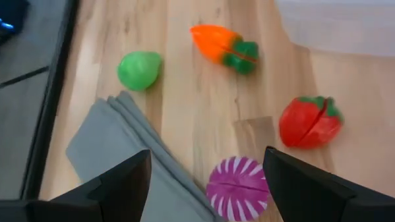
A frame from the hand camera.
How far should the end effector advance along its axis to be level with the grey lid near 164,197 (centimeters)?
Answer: 8.3
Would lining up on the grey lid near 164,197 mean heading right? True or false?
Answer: False
